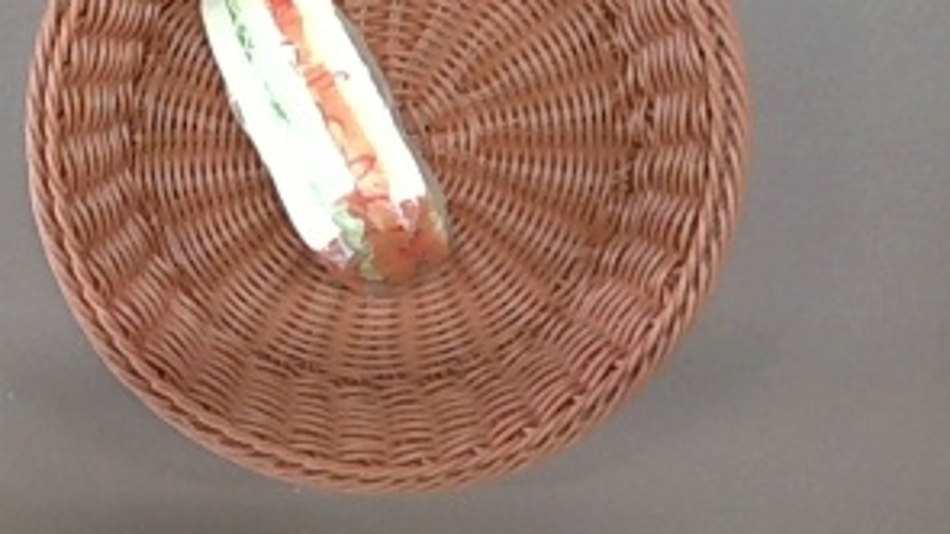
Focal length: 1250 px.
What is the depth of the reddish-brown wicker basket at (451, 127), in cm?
50.3
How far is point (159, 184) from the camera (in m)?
0.554
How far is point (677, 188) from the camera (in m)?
0.521
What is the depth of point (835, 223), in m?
0.563
